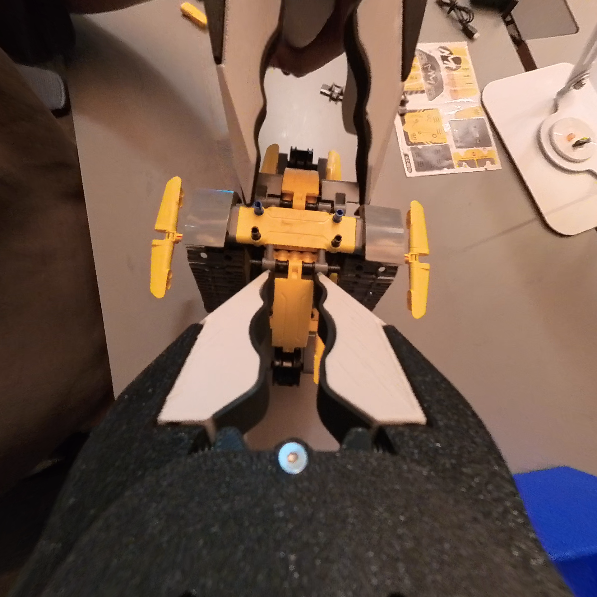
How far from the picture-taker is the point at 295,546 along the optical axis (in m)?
0.04

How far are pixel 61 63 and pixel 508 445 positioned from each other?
0.66 m

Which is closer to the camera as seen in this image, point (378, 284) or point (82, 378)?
point (378, 284)

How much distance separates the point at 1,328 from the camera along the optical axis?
0.616 feet

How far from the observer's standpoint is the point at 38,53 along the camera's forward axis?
0.26 m

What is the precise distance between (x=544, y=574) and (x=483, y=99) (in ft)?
1.53

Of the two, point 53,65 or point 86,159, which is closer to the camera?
point 86,159

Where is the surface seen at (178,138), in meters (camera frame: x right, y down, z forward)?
(-0.137, -0.184, 0.288)

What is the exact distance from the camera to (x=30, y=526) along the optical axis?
280 mm

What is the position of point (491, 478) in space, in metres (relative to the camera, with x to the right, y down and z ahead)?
(0.040, 0.038, 0.052)

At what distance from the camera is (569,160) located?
12.50 inches

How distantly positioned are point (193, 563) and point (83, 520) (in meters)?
0.02

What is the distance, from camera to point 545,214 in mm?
308

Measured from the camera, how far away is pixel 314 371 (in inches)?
7.26

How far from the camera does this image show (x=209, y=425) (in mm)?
62

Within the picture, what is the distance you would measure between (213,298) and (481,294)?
0.958ft

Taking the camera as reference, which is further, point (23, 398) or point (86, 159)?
point (86, 159)

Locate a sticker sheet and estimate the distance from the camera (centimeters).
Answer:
[446, 113], 32.4 centimeters
